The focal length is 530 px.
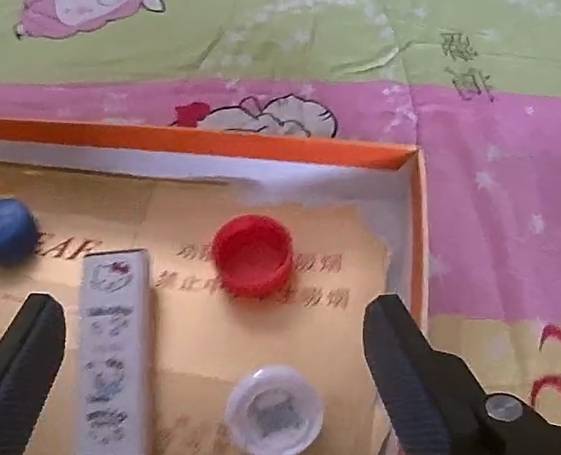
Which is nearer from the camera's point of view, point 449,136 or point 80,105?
point 449,136

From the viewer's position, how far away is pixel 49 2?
1.096 feet

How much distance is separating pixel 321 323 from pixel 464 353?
55mm

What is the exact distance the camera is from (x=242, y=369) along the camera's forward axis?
6.95 inches

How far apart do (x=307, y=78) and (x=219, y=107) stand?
0.164 feet

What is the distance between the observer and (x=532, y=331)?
18.7 cm

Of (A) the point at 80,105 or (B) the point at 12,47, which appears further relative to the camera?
(B) the point at 12,47

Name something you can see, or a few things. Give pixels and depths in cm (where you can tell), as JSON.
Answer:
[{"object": "shallow orange-rimmed cardboard tray", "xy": [142, 146], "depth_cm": 21.4}, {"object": "striped cartoon-sheep cloth", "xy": [313, 24], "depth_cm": 29.5}, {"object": "clear cap", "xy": [274, 412]}, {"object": "white cartoon-printed box", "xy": [112, 357], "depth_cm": 16.7}]

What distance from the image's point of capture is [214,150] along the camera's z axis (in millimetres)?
210

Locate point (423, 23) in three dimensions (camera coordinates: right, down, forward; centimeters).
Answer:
(8.9, -12.0, 29.4)

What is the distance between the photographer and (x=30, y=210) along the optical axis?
22.2cm

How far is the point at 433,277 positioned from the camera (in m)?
0.20

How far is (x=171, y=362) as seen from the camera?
17.9cm

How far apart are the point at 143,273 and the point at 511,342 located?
0.458ft

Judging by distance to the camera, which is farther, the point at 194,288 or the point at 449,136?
the point at 449,136

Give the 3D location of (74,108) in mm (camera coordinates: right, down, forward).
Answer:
(-111, -63, 265)

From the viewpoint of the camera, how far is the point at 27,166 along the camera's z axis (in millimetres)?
237
